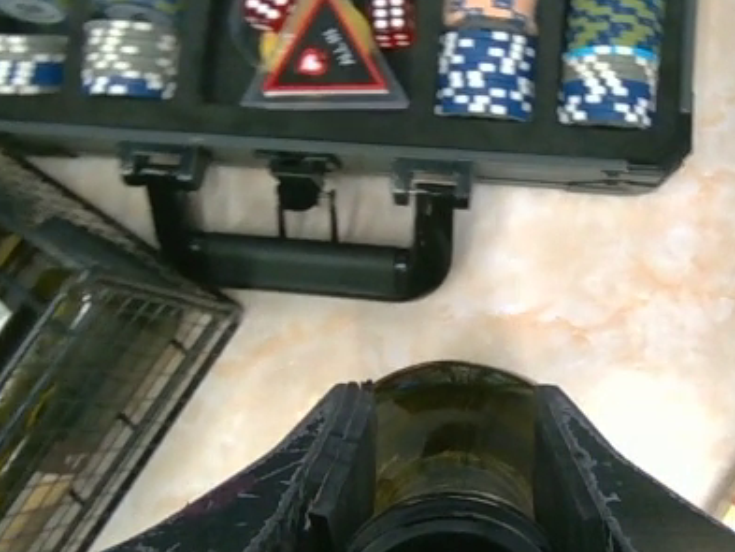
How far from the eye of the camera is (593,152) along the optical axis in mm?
330

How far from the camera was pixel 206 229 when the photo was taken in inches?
16.05

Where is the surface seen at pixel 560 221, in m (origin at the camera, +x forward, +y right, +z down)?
(0.382, 0.093, -0.026)

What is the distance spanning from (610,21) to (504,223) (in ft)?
0.351

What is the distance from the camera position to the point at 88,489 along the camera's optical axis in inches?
14.66

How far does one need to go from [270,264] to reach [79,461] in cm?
11.6

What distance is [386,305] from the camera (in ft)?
1.284

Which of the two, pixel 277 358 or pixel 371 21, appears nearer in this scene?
pixel 371 21

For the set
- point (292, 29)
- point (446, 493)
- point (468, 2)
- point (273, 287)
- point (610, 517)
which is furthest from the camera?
point (273, 287)

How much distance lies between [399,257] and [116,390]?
5.23 inches

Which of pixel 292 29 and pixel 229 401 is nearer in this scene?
pixel 292 29

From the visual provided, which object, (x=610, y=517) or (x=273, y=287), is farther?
(x=273, y=287)

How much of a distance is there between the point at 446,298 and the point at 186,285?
11.8cm

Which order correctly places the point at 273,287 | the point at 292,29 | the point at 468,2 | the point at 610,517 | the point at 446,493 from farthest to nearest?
1. the point at 273,287
2. the point at 292,29
3. the point at 468,2
4. the point at 446,493
5. the point at 610,517

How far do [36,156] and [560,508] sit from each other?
0.398 m

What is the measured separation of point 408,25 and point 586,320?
156 millimetres

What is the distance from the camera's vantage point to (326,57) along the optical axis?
0.355 meters

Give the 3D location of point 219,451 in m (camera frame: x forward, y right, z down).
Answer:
(0.398, -0.069, 0.084)

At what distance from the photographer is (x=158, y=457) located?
402mm

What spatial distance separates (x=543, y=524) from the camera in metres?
0.081

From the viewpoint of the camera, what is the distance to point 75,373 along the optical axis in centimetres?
34.0

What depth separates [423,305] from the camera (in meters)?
0.388

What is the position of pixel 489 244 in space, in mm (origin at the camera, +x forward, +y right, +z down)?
(386, 59, -15)
